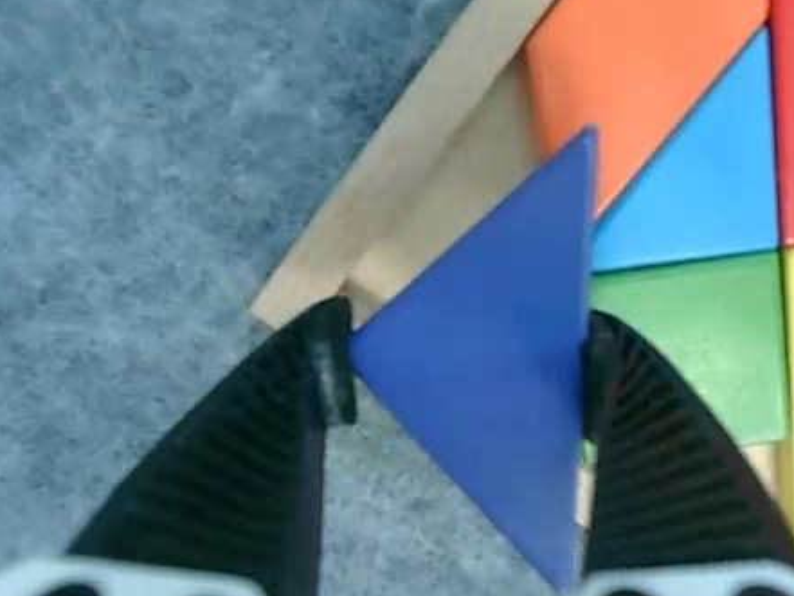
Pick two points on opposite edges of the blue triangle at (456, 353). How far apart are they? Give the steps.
Real span ≈ 3.1 cm
Edges: (351, 348), (580, 359)
Span in the image = √((580 − 351)² + (359 − 348)²) = 229 px
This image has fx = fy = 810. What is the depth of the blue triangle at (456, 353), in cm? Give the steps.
Depth = focal length × real span ÷ span in the image = 810 × 3.1 ÷ 229 = 11.0 cm
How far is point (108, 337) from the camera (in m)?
0.145
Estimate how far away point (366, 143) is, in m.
0.132
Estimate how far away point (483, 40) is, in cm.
11.8
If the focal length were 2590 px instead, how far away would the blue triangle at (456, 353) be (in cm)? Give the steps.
Depth = focal length × real span ÷ span in the image = 2590 × 3.1 ÷ 229 = 35.1 cm
